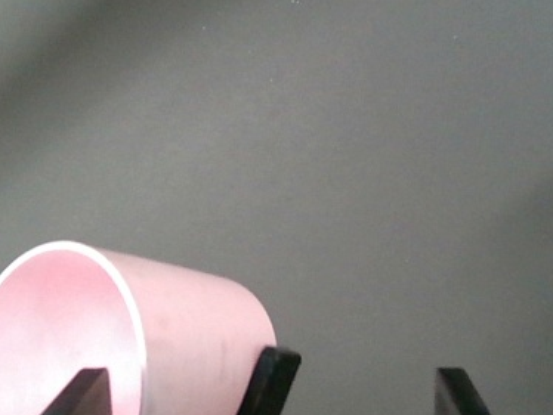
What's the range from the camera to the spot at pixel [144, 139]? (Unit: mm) About 646 mm
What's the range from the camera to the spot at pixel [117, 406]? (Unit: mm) About 214 mm
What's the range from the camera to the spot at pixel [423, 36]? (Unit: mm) About 529 mm
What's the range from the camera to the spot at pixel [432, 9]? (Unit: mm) About 522 mm
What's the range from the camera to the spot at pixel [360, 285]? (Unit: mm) About 596 mm
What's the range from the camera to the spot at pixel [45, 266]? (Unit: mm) About 213 mm
